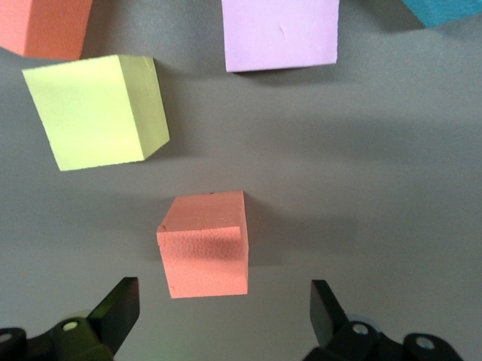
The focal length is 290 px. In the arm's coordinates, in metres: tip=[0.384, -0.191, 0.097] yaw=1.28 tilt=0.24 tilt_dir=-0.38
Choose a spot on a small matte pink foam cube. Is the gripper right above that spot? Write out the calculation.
Small matte pink foam cube: at (203, 229)
Where the gripper would land: (229, 252)
Offset right in the image ~ -0.018 m
Offset up in the image ~ 0.018 m
Image right, in the arm's axes = (cos(yaw), sin(yaw)) = (cos(1.28), sin(1.28)) = (0.287, 0.958)
Image up, in the arm's axes = (-sin(yaw), cos(yaw)) = (-0.958, 0.287)
Move = offset right * image right + offset up * image up = -0.018 * (0.287, 0.958) + 0.018 * (-0.958, 0.287) = (-0.022, -0.012) m
Goal = tip + move = (0.384, -0.191) + (-0.022, -0.012) = (0.362, -0.203) m
Distance to move = sqrt((-0.022)**2 + (-0.012)**2) = 0.025 m
Lined up (within 0.02 m)? 0.025 >= 0.02, so no
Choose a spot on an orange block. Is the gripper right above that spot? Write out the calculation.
Orange block: at (38, 28)
Where the gripper would land: (229, 252)
Offset right in the image ~ -0.108 m
Offset up in the image ~ 0.145 m
Image right, in the arm's axes = (cos(yaw), sin(yaw)) = (cos(1.28), sin(1.28)) = (0.287, 0.958)
Image up, in the arm's axes = (-sin(yaw), cos(yaw)) = (-0.958, 0.287)
Move = offset right * image right + offset up * image up = -0.108 * (0.287, 0.958) + 0.145 * (-0.958, 0.287) = (-0.170, -0.062) m
Goal = tip + move = (0.384, -0.191) + (-0.170, -0.062) = (0.214, -0.253) m
Distance to move = sqrt((-0.170)**2 + (-0.062)**2) = 0.181 m
Lined up (within 0.02 m)? 0.181 >= 0.02, so no
